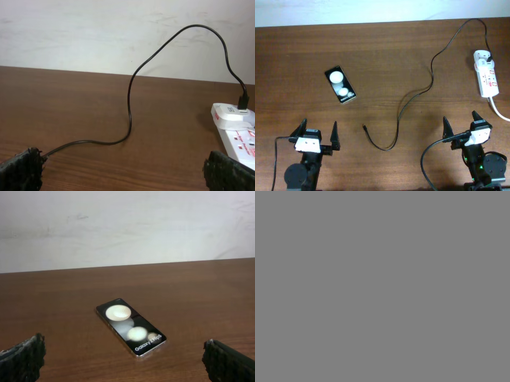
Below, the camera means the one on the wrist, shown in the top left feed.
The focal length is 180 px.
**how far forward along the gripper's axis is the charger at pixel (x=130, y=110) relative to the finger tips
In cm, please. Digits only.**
30.3

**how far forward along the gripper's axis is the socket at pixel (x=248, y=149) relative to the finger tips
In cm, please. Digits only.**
15.7

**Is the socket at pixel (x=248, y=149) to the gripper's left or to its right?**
right

